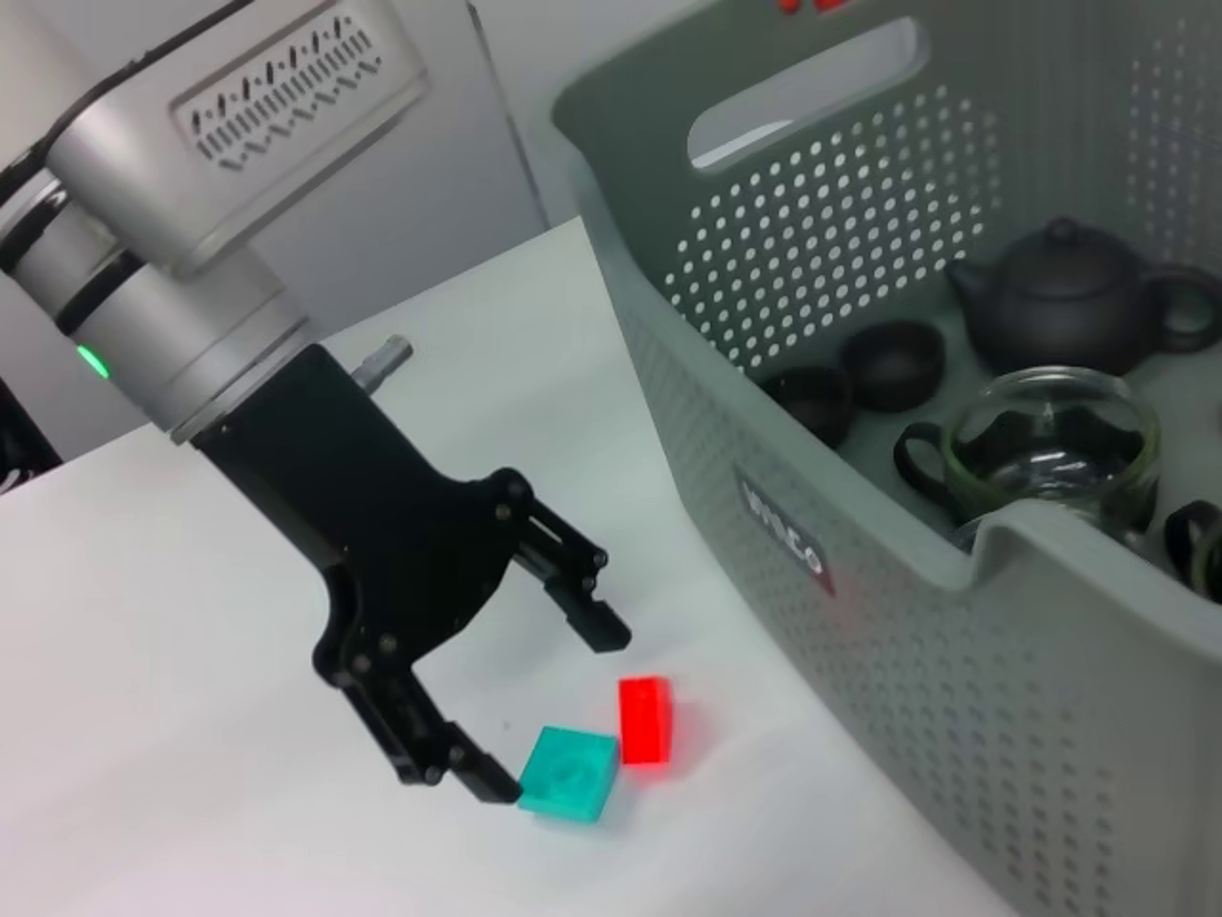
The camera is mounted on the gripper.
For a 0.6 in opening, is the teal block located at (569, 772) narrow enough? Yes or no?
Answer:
no
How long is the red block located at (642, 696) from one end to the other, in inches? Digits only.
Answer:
1.2
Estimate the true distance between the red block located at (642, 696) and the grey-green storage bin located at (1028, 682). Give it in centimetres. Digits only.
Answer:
18.7
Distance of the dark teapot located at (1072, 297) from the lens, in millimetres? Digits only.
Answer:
486
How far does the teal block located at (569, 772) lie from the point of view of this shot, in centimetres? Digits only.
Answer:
41.4
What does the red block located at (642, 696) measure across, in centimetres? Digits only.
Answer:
1.8
